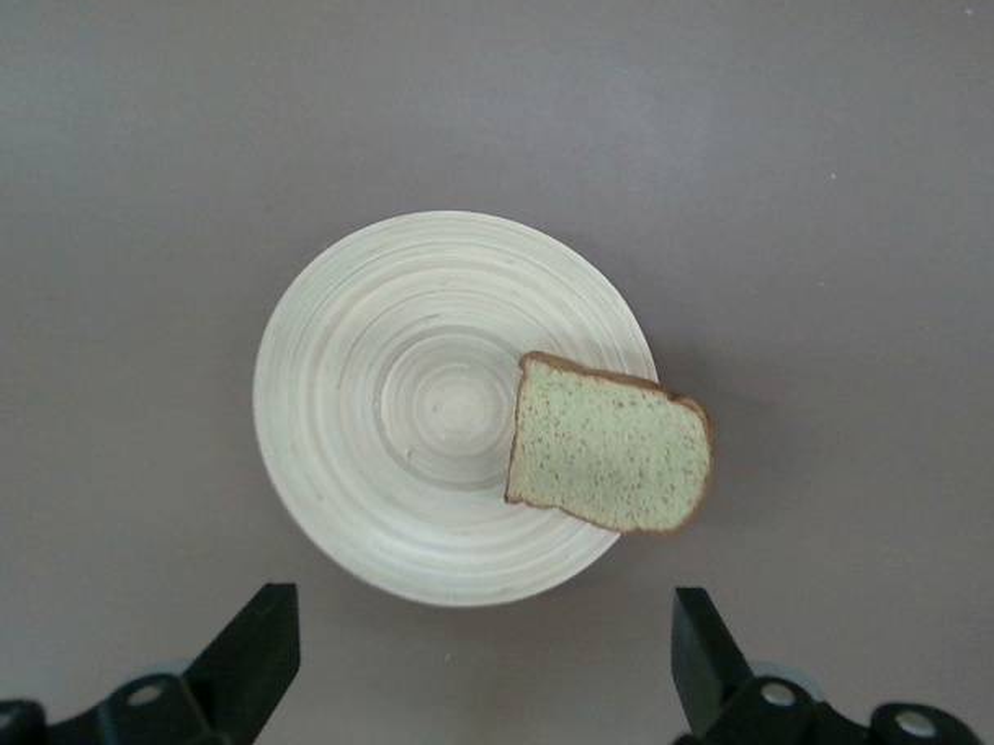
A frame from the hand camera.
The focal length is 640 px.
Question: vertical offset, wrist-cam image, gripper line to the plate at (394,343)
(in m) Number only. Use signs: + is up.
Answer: +0.047

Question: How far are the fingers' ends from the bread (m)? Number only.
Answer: 0.283

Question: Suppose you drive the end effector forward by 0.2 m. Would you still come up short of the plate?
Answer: yes

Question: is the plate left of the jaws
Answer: yes

